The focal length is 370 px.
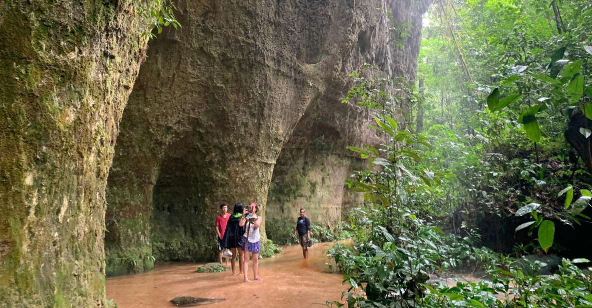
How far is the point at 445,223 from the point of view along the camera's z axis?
1002 cm

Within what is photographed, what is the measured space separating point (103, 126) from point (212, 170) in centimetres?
495

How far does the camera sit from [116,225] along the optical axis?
7676 millimetres

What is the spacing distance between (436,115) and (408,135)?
82.9 ft

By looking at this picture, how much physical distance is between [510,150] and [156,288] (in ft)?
27.2

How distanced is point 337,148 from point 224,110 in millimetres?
6424

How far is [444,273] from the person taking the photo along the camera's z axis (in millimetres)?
7035

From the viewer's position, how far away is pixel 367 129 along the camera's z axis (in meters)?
15.3

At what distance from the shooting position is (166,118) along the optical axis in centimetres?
827

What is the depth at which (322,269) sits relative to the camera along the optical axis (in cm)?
780

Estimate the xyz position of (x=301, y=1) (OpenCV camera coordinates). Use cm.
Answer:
(18, -445, 1096)

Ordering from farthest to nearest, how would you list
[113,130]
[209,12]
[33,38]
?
[209,12]
[113,130]
[33,38]

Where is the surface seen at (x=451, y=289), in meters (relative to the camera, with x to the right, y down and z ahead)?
(1.60, 1.39, 3.85)

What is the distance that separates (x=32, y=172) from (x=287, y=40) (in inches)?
322

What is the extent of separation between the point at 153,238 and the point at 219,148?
2631 millimetres

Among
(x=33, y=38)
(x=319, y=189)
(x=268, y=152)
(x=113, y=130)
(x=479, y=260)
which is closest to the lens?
(x=33, y=38)

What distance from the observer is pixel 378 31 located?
47.3 ft

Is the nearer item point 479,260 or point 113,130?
point 113,130

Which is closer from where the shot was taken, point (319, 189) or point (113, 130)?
point (113, 130)

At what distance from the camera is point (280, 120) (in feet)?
33.9

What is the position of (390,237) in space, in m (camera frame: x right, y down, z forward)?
(0.83, 0.73, 3.29)

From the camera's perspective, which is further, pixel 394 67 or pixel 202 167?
pixel 394 67

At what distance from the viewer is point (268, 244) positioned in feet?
32.8
